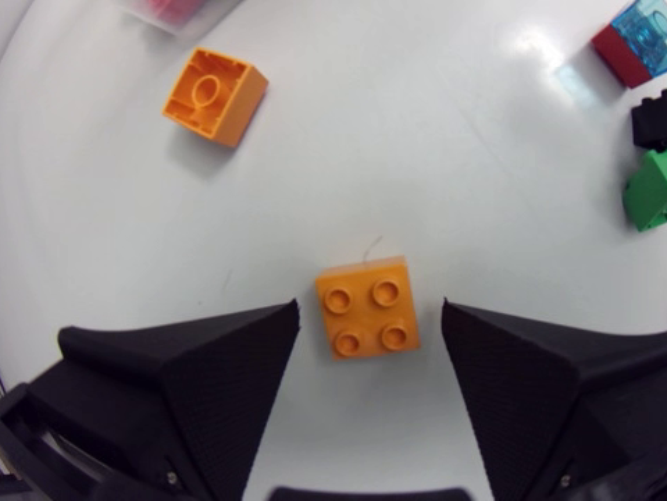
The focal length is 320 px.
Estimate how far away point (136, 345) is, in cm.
5.1
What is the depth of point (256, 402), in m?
0.082
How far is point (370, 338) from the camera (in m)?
0.104
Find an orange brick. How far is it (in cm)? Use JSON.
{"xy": [364, 294], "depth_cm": 10.3}
